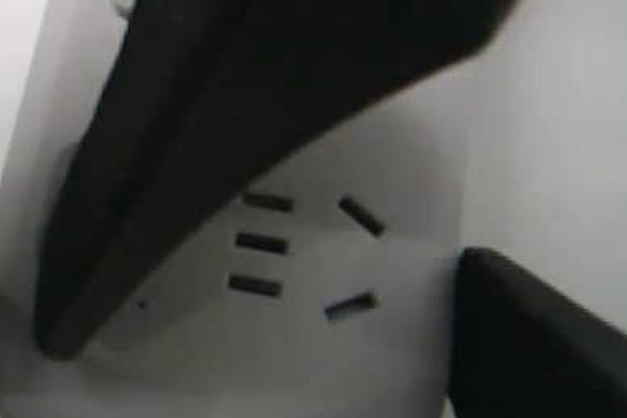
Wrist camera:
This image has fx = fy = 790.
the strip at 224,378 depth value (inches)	4.3
